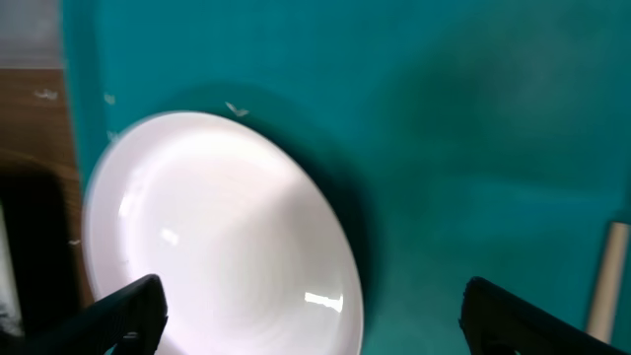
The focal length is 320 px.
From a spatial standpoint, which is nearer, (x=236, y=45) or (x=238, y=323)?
(x=236, y=45)

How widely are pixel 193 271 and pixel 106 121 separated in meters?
0.116

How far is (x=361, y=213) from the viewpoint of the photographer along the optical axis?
155 millimetres

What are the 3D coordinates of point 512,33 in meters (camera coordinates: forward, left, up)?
(0.120, -0.075, 0.054)

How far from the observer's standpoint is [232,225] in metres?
0.187

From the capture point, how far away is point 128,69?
19.6 cm

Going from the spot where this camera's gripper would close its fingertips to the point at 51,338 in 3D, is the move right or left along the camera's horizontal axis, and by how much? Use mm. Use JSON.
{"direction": "left", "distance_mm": 48}

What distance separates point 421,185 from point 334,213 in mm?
44

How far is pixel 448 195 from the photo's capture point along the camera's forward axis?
0.455 feet

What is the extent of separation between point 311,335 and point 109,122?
0.613ft

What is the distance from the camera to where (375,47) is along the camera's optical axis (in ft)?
0.457

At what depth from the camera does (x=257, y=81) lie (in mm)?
164

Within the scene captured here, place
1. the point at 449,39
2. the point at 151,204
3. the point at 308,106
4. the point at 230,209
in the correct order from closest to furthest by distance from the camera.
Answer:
the point at 449,39
the point at 308,106
the point at 230,209
the point at 151,204

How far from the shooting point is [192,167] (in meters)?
0.190

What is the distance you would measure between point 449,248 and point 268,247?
0.093 m

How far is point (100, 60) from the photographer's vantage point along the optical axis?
8.06 inches

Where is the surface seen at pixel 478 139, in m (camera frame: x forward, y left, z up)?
(0.130, -0.068, 0.015)

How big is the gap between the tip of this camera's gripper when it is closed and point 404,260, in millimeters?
71

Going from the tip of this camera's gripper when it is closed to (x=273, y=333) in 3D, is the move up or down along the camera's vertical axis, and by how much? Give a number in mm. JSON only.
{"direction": "down", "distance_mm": 58}

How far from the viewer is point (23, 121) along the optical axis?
25.2 cm

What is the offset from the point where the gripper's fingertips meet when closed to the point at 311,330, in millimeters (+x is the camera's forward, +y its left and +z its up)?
(82, 1, -51)

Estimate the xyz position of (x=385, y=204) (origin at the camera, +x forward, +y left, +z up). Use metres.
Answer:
(0.150, -0.034, -0.013)

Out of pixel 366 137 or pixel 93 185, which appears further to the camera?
pixel 93 185

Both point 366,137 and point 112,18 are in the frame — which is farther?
point 112,18

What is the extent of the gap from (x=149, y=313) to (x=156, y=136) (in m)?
0.128

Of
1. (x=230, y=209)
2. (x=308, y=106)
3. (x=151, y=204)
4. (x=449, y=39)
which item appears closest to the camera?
(x=449, y=39)

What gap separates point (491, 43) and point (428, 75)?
0.082ft
